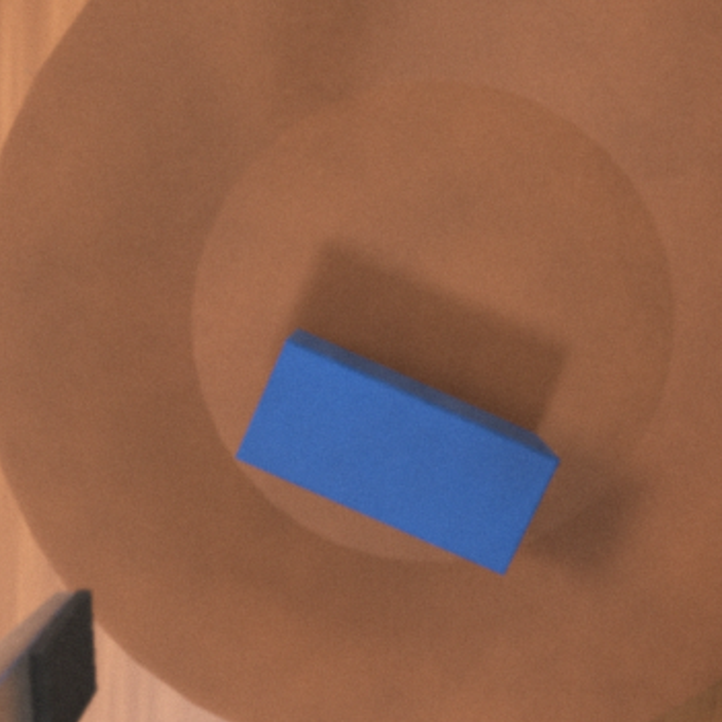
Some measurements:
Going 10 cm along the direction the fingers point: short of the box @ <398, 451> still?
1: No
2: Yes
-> 1
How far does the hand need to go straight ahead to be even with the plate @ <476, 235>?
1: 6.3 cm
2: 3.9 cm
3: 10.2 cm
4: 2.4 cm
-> 3
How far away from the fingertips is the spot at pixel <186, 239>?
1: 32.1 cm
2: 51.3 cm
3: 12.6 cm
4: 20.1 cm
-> 3
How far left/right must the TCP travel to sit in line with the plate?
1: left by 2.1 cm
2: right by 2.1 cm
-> 2
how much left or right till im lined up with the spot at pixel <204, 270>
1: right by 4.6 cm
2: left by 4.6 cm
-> 2
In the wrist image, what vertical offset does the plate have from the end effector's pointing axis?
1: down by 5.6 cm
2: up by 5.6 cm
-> 2
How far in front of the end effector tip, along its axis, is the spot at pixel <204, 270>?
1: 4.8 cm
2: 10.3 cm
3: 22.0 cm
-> 2
